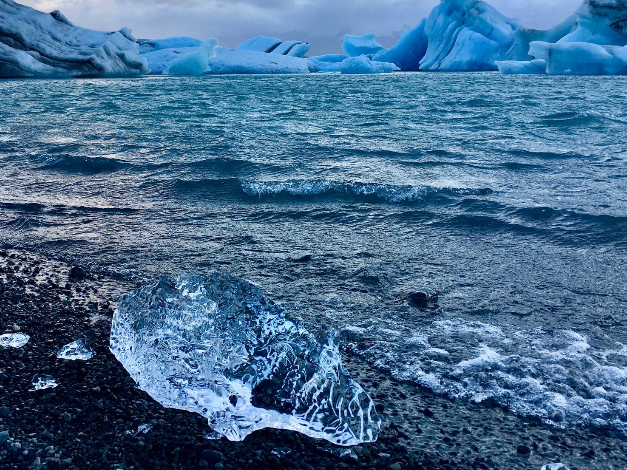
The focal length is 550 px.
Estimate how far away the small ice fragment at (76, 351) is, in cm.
240.8
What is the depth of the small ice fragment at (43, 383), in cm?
218.2
